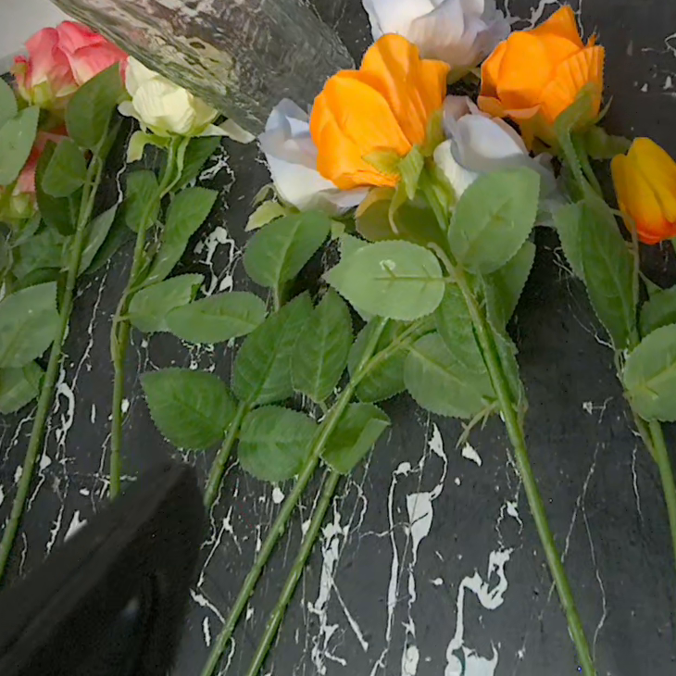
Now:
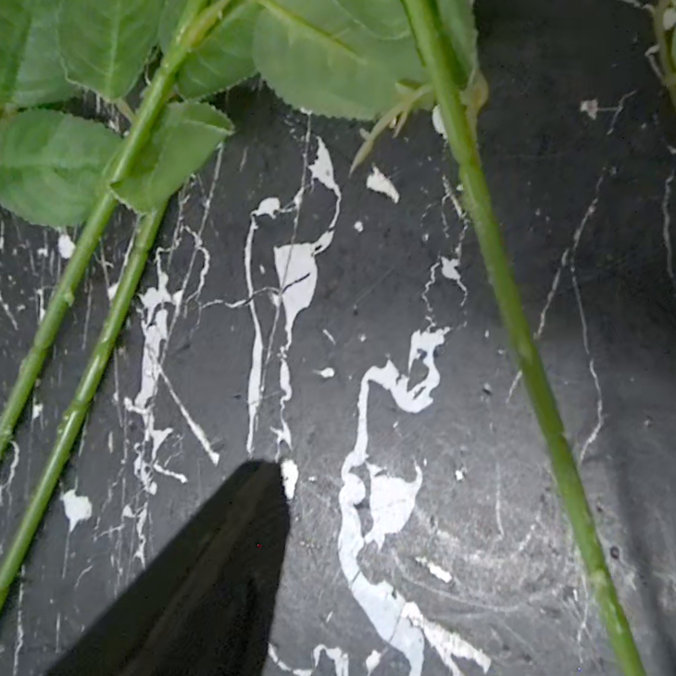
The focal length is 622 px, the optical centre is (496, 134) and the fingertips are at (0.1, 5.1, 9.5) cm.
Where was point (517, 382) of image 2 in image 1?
[554, 586]
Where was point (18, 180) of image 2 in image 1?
[254, 450]
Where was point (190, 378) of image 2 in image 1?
[351, 587]
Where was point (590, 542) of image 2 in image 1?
out of view
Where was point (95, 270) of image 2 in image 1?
[295, 511]
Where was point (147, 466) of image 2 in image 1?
[320, 653]
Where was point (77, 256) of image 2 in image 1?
[287, 502]
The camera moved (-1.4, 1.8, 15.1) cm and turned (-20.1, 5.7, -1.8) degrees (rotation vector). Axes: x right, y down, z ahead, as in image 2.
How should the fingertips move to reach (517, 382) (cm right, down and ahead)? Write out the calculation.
Same point in image 1: (554, 586)
Lens distortion: small, but non-square pixels can throw off triangulation
Depth ≈ 16.1 cm
Right of the camera ≈ 0.6 cm
Down from the camera ≈ 6.0 cm
From the fingertips = (right, down, depth) - fingertips = (0.6, 6.0, 16.1) - (0.1, 5.1, 9.5) = (0.5, 0.9, 6.6) cm
Would closing now pinch that exact spot? no
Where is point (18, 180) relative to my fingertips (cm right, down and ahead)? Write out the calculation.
Same point in image 1: (254, 450)
Lens distortion: small
With the camera's turn undone = (254, 450) rotated by (20.1, -5.7, 1.8) degrees = (203, 208)
Disparity in x = 203 - 18 = 185 px
Pixels from centre = 203 - 496 = -293 px
Depth = (focal length * move right - pixels from centre * move ahead) / disparity = (622 * (-1.4) - (-293) * 15.1) / 185 = (-870.8 - (-4424.3)) / 185 = 3553.5 / 185 = 19.2 cm
Right of the camera = (x - centre x) * depth / focal length = (18 - 496) * 19.2 / 622 = -14.8 cm
Down from the camera = (y - centre y) * depth / focal length = (180 - 134) * 19.2 / 622 = 1.4 cm
From the fingertips = (right, down, depth) - fingertips = (-14.8, 1.4, 19.2) - (0.1, 5.1, 9.5) = (-14.9, -3.7, 9.7) cm
Would closing now pinch that exact spot? no
